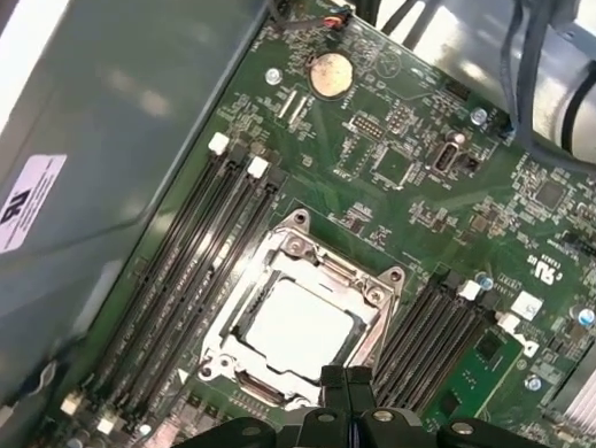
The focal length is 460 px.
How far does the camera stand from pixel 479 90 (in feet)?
0.74

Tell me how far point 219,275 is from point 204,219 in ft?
0.09

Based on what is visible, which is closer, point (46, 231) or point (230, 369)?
point (46, 231)

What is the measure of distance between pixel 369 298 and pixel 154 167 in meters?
0.12

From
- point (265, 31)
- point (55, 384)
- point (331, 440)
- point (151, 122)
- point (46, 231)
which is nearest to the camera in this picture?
point (331, 440)

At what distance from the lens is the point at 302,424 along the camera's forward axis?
10.9 centimetres

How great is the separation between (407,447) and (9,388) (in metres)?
0.17

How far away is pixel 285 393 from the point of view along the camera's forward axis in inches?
9.31

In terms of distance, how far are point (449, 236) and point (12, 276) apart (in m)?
0.18

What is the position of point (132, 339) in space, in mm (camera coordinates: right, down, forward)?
(-84, 59, 238)

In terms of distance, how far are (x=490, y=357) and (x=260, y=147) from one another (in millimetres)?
147

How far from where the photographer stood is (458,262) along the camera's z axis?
0.23 m

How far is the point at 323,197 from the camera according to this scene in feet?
0.74

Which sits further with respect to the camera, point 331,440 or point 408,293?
point 408,293

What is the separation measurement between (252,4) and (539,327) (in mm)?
209

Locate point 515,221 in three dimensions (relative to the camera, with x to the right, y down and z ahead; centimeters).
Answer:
(10.8, -0.1, 22.2)

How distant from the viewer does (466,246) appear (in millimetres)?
225

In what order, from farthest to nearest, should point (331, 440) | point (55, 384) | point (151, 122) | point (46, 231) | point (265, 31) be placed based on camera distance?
point (55, 384) > point (265, 31) > point (151, 122) > point (46, 231) > point (331, 440)

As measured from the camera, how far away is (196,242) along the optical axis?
22.9 centimetres

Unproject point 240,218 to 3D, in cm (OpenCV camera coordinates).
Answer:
(-2.8, -0.3, 22.6)

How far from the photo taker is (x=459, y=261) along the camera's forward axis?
226 millimetres

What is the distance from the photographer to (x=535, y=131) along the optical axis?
0.22 meters

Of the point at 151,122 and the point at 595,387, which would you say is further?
the point at 595,387
